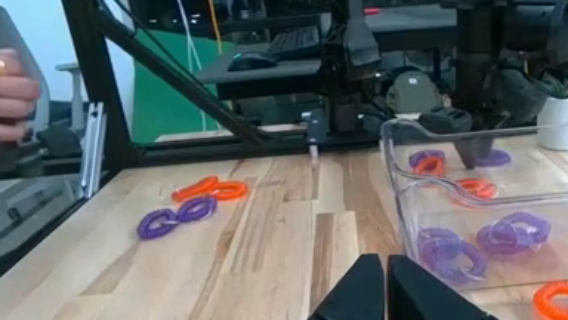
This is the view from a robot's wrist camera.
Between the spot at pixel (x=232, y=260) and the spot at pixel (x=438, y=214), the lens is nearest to the spot at pixel (x=438, y=214).
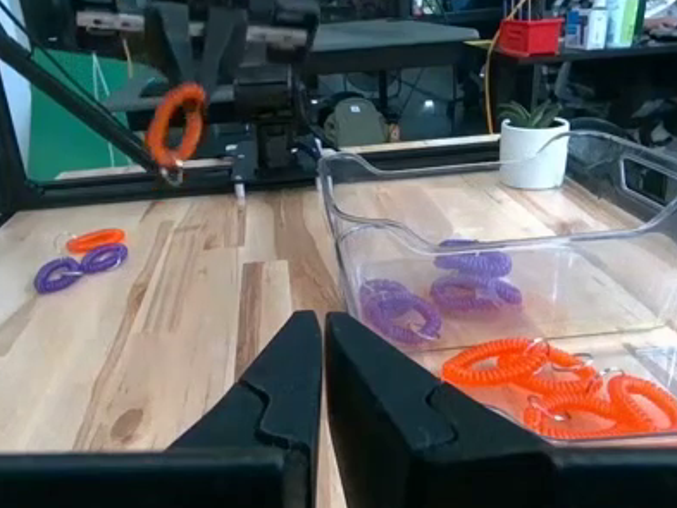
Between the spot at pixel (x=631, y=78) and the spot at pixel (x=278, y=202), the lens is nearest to the spot at pixel (x=278, y=202).
